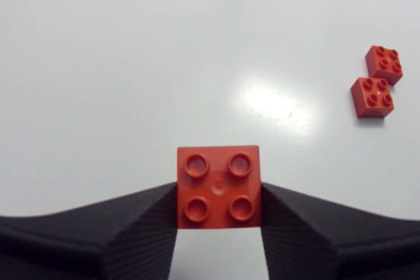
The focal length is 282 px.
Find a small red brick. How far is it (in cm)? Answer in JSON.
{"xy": [220, 185], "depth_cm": 10.0}
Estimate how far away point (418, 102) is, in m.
0.238
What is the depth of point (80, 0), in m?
0.291
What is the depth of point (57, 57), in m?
0.253
